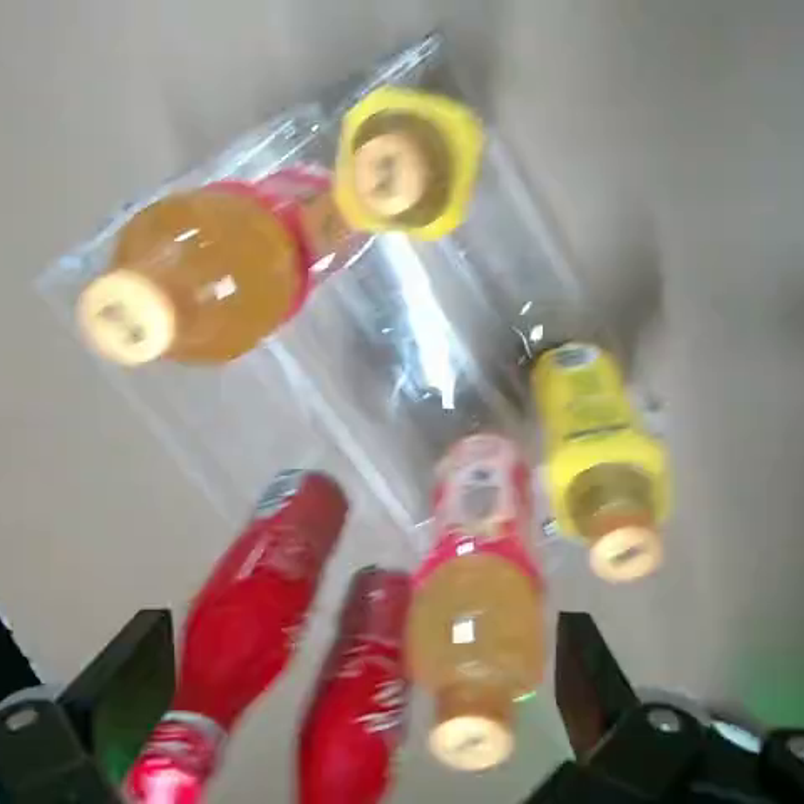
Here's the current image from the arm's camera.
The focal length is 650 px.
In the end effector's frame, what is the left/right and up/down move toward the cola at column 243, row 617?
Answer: In the tool frame, pointing the fingers straight at the cola at column 243, row 617 calls for a shift of 2.4 in left and 2.0 in down.
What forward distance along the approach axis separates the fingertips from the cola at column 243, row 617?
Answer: For the fingertips to be even with the cola at column 243, row 617, the arm must advance 4.4 in.
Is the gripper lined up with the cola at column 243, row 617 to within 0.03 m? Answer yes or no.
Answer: No
